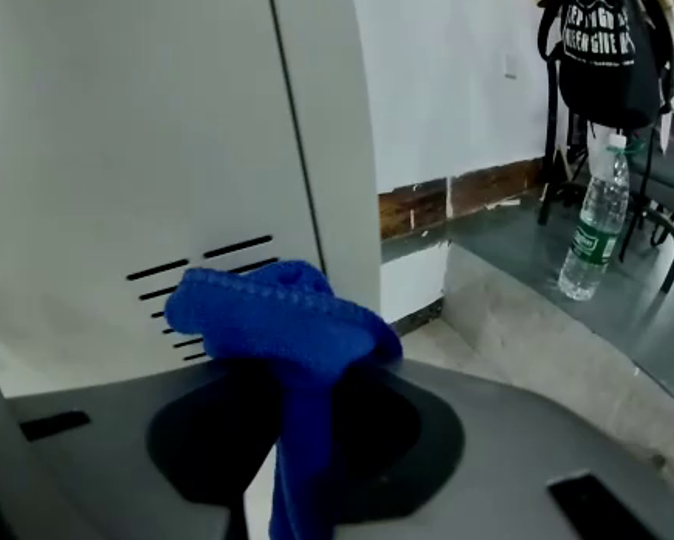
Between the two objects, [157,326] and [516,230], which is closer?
[157,326]

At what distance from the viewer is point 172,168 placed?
6.6cm

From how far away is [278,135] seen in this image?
75 millimetres

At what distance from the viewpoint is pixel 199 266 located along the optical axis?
8.9 cm

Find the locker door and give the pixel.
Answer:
[72,79]

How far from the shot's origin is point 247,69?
58 mm

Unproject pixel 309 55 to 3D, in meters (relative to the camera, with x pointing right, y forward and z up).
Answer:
(-0.008, 0.063, 0.076)

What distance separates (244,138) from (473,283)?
2.326 ft

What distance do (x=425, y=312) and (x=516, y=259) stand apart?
0.33 meters

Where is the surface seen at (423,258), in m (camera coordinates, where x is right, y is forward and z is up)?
(0.249, 0.663, 0.030)

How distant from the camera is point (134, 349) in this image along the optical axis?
0.10 meters

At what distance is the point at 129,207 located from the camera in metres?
0.07

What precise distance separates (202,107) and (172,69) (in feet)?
0.06

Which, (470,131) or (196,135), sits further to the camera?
(470,131)

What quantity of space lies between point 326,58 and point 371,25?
595mm

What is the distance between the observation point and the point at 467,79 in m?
0.55

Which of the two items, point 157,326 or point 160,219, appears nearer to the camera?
point 160,219

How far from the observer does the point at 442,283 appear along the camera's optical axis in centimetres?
75.0
